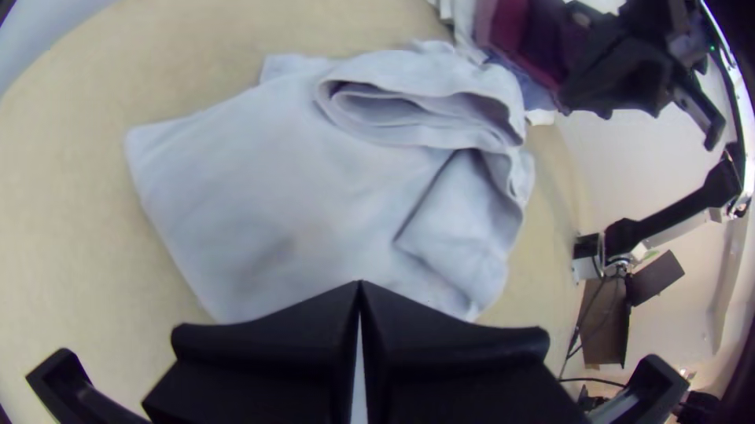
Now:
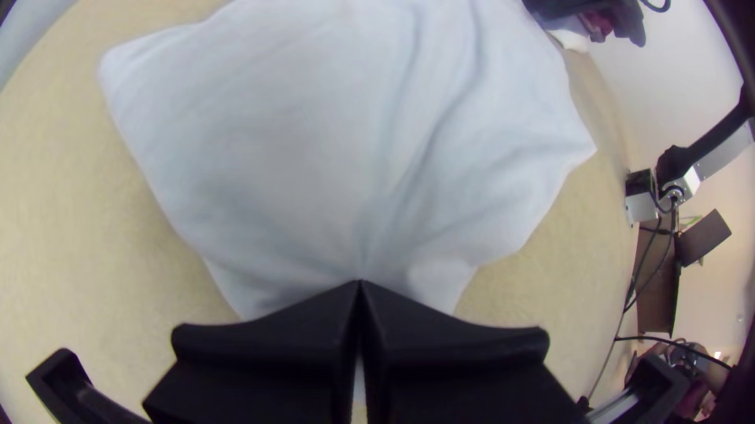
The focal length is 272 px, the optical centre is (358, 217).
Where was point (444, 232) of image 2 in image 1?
hidden
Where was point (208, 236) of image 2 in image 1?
hidden
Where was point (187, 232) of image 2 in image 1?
hidden
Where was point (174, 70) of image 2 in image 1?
[192, 183]
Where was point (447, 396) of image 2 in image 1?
on the gripper
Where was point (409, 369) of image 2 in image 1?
on the gripper
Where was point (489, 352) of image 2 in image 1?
on the gripper
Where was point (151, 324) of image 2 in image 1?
hidden
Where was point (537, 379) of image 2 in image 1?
on the gripper
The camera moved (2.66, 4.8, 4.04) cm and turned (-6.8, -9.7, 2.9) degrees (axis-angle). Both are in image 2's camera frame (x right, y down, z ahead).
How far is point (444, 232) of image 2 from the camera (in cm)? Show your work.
Same point in image 1: hidden, so can't triangulate
Estimated depth ≈ 13.3 cm
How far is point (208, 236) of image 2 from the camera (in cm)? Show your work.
Same point in image 1: hidden, so can't triangulate
Estimated depth ≈ 10.4 cm
